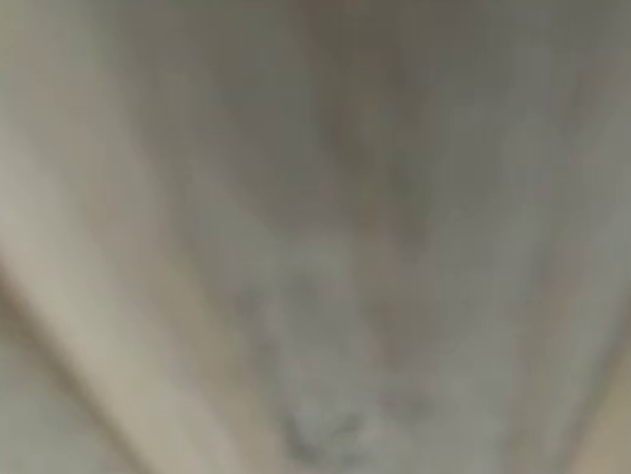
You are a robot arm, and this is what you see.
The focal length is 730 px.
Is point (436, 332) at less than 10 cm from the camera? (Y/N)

Y

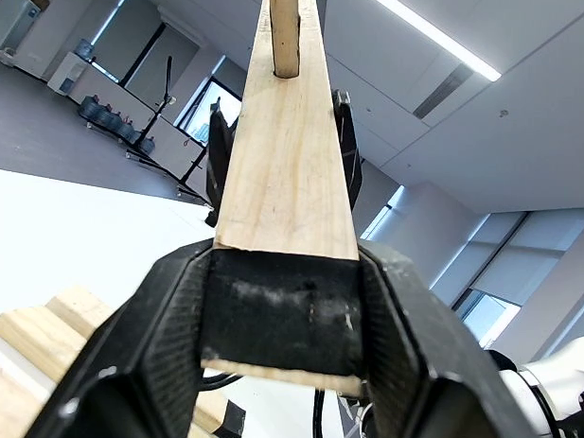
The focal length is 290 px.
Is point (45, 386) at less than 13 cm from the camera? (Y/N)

N

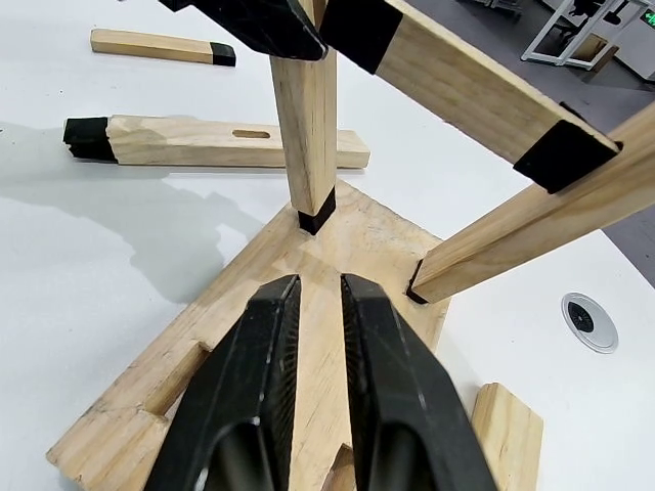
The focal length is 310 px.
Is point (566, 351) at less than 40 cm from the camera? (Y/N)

Y

